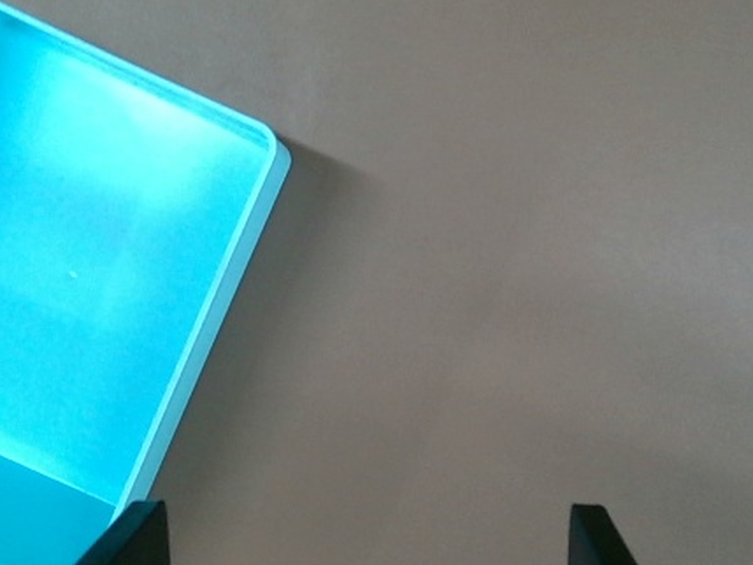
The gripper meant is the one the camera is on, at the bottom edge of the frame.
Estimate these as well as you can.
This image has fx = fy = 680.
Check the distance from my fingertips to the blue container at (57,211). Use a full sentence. The Euclidean distance from the gripper fingertips to the blue container at (57,211) is 41.8 cm.
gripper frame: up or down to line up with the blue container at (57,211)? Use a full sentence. In the gripper's own frame, pointing straight at the blue container at (57,211) requires the gripper to move up.
